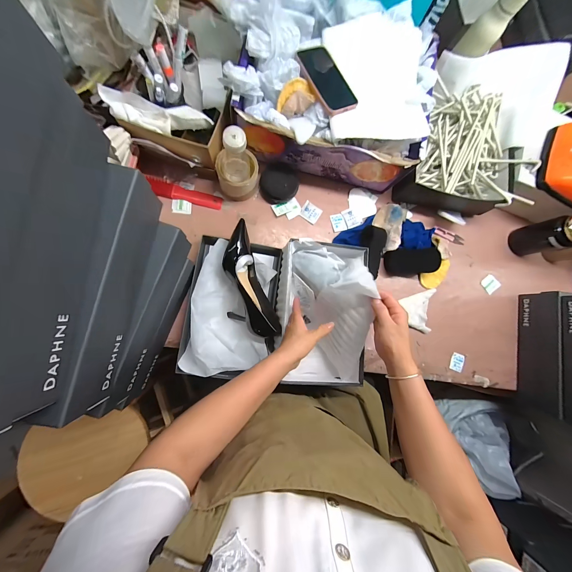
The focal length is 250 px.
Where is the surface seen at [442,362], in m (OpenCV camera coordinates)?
(0.406, 0.199, 0.637)

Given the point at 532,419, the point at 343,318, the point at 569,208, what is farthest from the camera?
the point at 532,419

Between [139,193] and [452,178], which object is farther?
[452,178]

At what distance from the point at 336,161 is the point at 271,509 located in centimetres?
59.3

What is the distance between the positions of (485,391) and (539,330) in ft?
0.67

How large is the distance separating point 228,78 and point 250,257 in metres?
0.33

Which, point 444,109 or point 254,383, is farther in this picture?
point 444,109

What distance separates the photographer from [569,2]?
61.1 cm

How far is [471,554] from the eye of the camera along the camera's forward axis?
0.28 m

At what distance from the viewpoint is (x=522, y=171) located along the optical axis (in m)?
0.59

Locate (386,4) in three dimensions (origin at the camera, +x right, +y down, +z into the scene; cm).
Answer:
(19.1, -53.8, 46.8)

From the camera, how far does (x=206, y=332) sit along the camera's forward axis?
52.7cm

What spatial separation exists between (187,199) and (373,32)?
1.707 feet

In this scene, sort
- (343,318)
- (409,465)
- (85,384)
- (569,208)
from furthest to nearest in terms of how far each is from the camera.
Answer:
(569,208) > (343,318) > (409,465) > (85,384)

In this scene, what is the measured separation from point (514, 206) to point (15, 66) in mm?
928

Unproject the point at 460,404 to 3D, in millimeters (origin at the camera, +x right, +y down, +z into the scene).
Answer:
(537, 365, 755)

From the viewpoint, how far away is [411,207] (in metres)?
0.66

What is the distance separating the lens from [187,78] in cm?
54.6

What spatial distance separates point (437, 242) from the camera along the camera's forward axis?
625 mm

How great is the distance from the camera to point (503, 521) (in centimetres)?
60.0

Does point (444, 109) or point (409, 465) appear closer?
point (409, 465)

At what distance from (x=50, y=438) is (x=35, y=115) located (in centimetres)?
69.4

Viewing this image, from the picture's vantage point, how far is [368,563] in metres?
0.19
